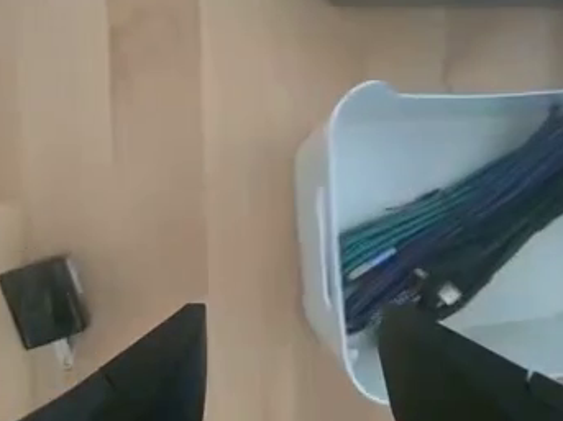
[request] Compute the depth of the white bin in camera coordinates.
[reply] Maybe 27.5 centimetres.
[request] How much is the width of the small black block?
[reply] 3.2 centimetres, roughly.
